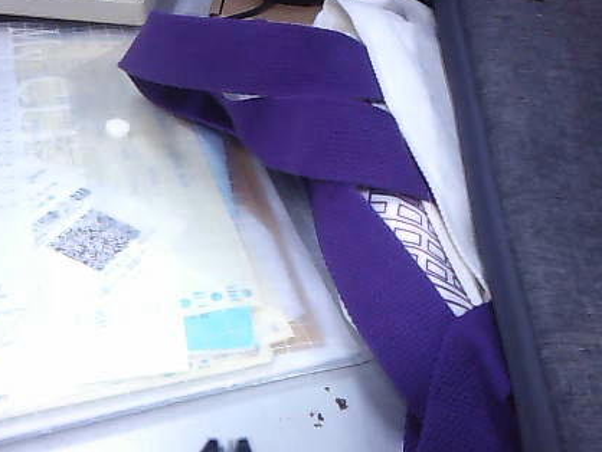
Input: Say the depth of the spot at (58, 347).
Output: 23.6 cm
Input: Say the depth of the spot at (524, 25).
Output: 31.1 cm
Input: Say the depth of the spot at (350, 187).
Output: 26.4 cm
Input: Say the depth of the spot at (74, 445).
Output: 22.0 cm
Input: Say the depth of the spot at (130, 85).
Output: 37.7 cm
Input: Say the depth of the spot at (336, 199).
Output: 26.8 cm
